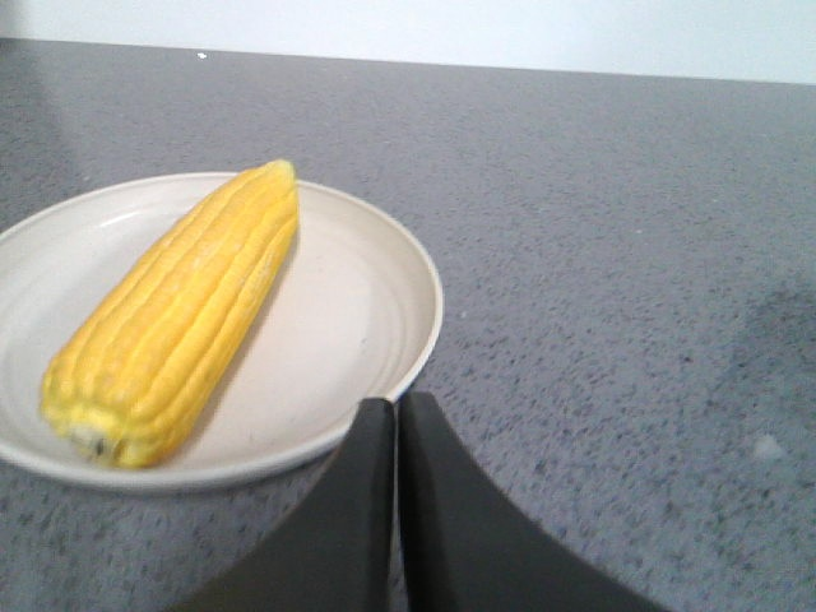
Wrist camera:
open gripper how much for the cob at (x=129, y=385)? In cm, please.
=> Close to 4.7 centimetres.
